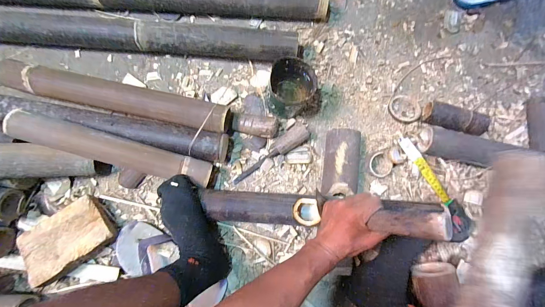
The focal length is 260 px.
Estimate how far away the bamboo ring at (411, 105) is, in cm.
63.9
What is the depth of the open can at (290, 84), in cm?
59.0
